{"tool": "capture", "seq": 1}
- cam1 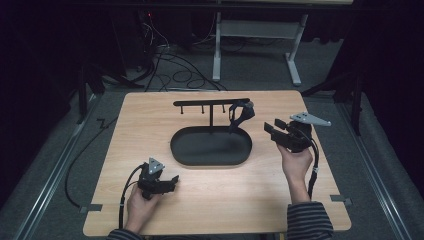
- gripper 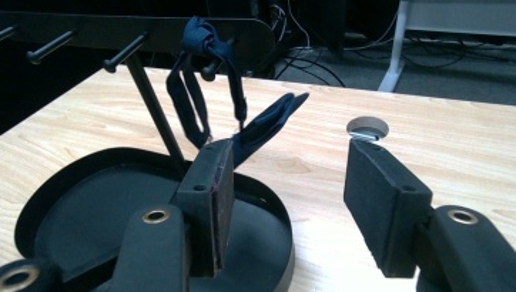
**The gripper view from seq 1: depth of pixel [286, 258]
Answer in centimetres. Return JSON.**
{"value_cm": 26.5}

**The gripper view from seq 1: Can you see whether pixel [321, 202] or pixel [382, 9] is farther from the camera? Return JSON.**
{"value": "pixel [382, 9]"}

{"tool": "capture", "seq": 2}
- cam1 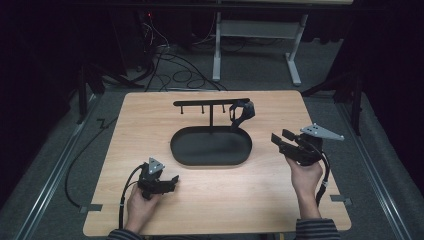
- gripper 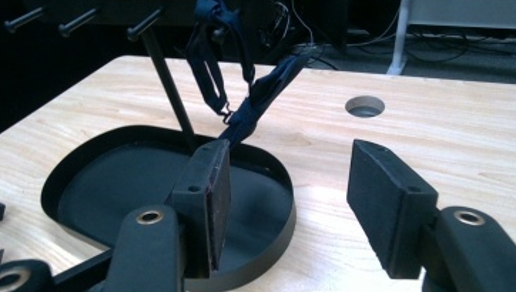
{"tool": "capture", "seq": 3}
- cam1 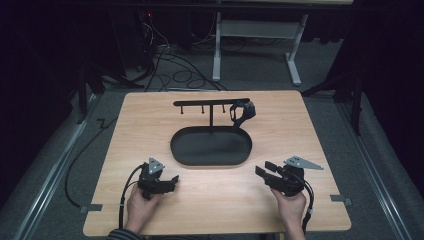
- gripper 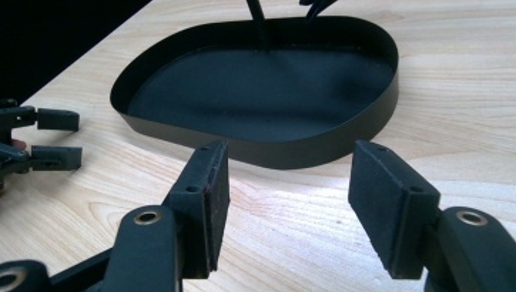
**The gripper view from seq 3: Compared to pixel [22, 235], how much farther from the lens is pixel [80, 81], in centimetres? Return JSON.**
{"value_cm": 19.7}

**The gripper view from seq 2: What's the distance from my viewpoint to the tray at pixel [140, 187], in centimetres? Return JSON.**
{"value_cm": 36.0}

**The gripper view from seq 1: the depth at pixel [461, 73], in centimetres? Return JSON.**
{"value_cm": 150.2}

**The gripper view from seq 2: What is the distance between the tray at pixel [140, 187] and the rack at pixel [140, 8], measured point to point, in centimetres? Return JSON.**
{"value_cm": 19.8}

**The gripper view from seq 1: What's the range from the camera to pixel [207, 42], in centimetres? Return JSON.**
{"value_cm": 18.3}

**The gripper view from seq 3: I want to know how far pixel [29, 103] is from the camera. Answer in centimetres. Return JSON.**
{"value_cm": 47.5}

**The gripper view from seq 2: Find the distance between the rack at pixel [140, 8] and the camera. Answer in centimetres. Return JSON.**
{"value_cm": 24.9}

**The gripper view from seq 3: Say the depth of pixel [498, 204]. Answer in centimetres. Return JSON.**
{"value_cm": 15.7}

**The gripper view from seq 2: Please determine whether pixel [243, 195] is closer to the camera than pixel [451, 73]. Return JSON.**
{"value": true}

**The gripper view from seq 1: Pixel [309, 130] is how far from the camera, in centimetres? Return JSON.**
{"value_cm": 39.4}

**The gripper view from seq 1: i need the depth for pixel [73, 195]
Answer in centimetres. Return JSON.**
{"value_cm": 37.2}

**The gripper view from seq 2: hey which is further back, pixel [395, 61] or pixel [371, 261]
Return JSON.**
{"value": "pixel [395, 61]"}

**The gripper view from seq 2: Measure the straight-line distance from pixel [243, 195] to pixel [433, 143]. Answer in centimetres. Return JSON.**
{"value_cm": 21.5}

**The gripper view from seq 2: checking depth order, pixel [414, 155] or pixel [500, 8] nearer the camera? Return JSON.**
{"value": "pixel [414, 155]"}

